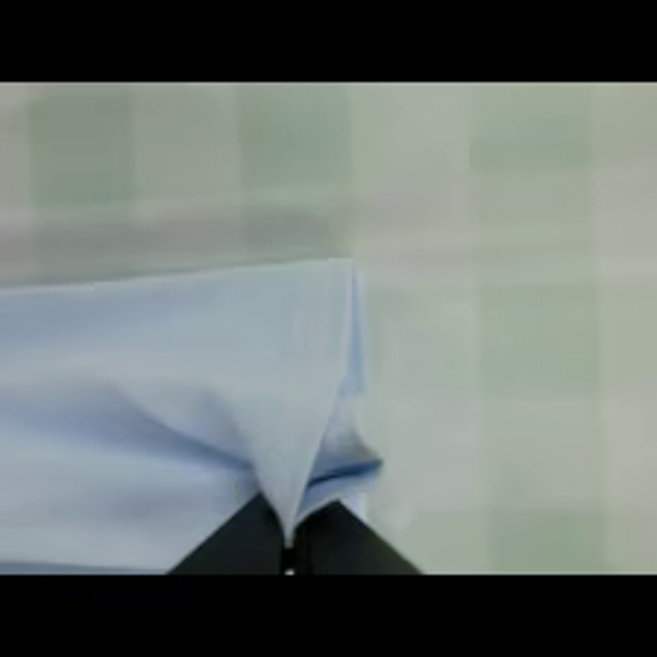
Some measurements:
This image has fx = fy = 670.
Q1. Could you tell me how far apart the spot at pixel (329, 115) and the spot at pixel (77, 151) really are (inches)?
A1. That's roughly 3.6 in.

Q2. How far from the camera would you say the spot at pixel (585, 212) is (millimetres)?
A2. 225 mm from the camera.

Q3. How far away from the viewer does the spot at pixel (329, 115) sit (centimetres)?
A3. About 23.4 cm from the camera.

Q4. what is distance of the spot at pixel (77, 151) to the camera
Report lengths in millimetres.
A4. Close to 246 mm.

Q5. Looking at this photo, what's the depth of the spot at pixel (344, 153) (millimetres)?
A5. I'd estimate 234 mm.

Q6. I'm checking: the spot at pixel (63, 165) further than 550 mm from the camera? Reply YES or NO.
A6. NO

